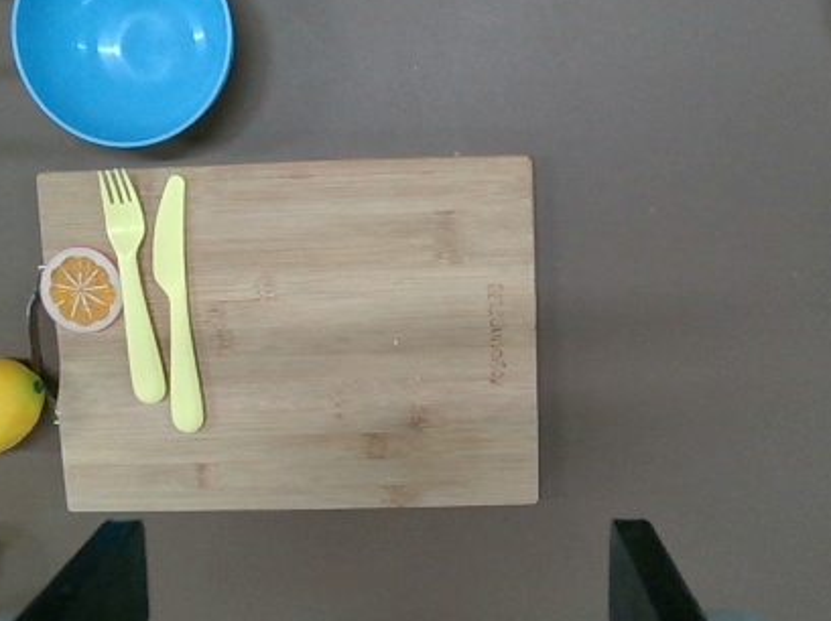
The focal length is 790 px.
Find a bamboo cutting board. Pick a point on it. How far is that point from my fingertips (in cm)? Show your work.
Where the fingertips would meet: at (379, 537), depth ≈ 16.4 cm
Bamboo cutting board: at (366, 287), depth ≈ 52.6 cm
Forward = object depth - fingertip depth = 52.6 - 16.4 = 36.2 cm
Right of the fingertips ≈ -3.1 cm
Down from the fingertips ≈ -3.1 cm
Distance = √(forward² + right² + down²) = √(36.2² + (-3.1)² + (-3.1)²) = 36.5 cm
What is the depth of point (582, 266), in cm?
53.3
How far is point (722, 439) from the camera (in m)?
0.543
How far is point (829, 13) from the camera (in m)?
0.510
